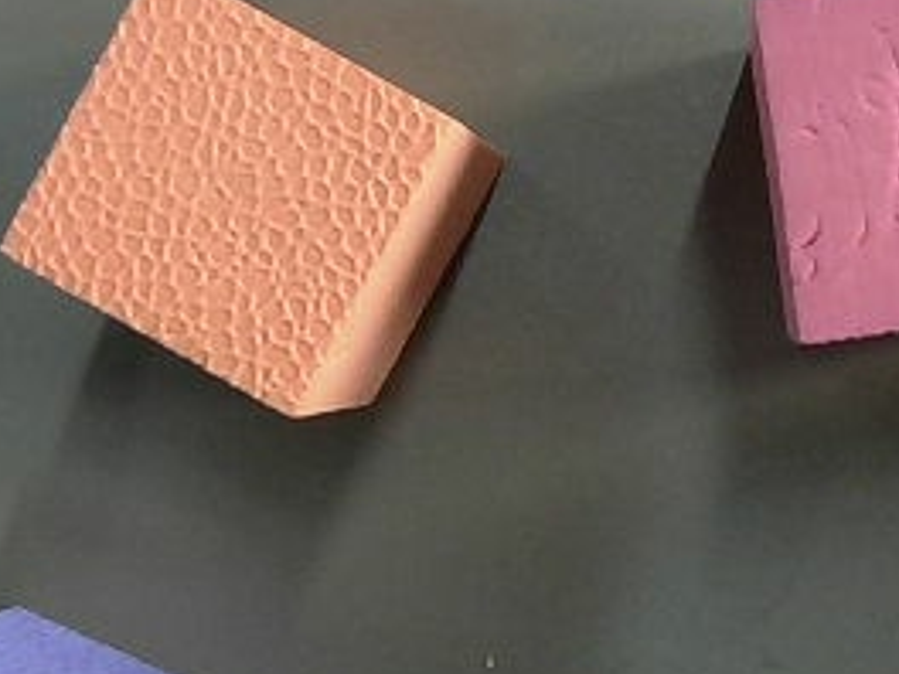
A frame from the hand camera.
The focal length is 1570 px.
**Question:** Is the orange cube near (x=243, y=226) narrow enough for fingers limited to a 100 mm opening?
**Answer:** yes

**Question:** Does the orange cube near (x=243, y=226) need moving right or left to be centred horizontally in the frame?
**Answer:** right

